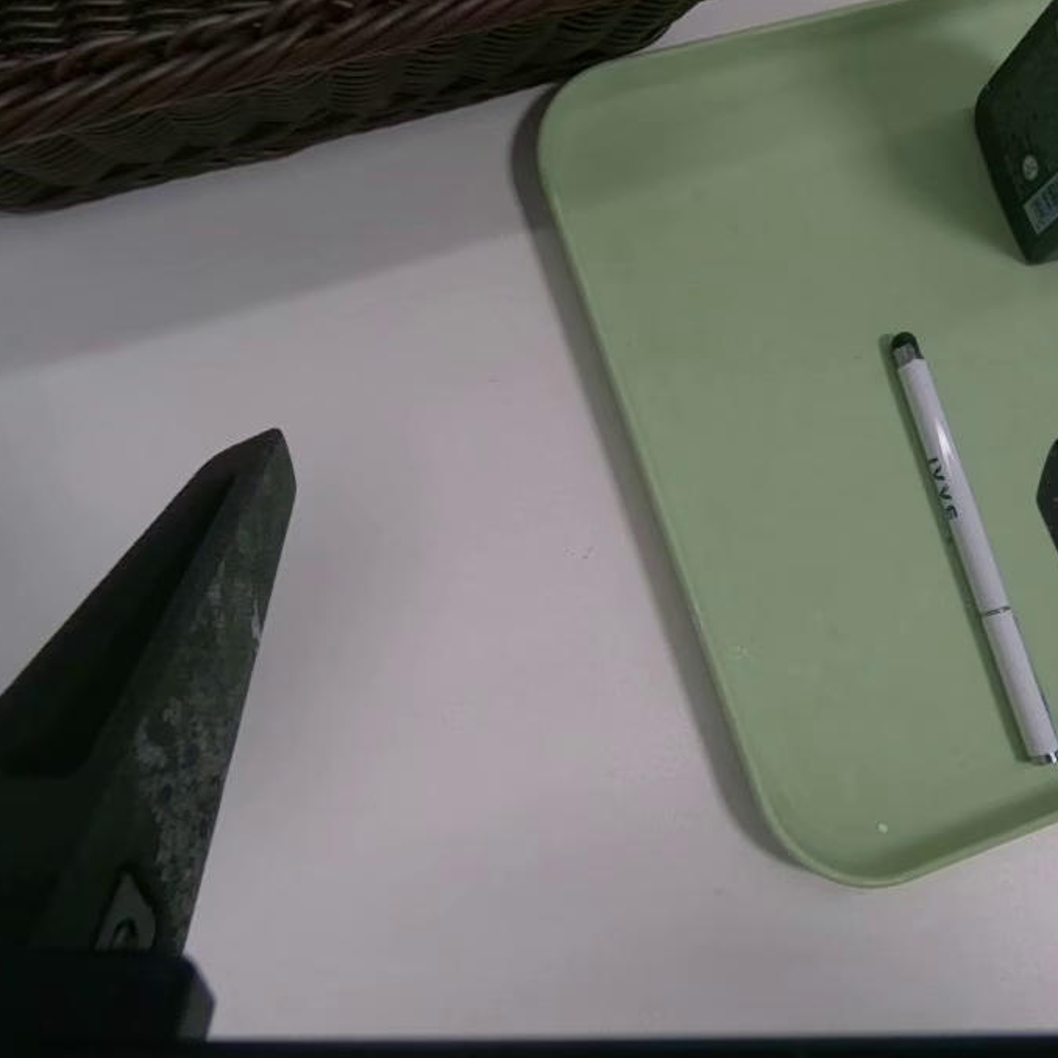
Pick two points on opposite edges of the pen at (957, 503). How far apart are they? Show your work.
Physical span ≈ 13.9 cm
Edge pixels: (899, 334), (1048, 763)
Span in pixels = √((1048 - 899)² + (763 - 334)²) = 454 px
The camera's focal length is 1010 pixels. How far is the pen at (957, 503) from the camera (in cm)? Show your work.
Depth = focal length × physical span / span in pixels = 1010 × 13.9 / 454 = 30.9 cm
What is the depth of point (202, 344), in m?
0.31
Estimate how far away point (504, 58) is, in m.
0.30
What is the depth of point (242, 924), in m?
0.28
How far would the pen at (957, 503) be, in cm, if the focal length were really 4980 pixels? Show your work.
Depth = focal length × physical span / span in pixels = 4980 × 13.9 / 454 = 152.5 cm
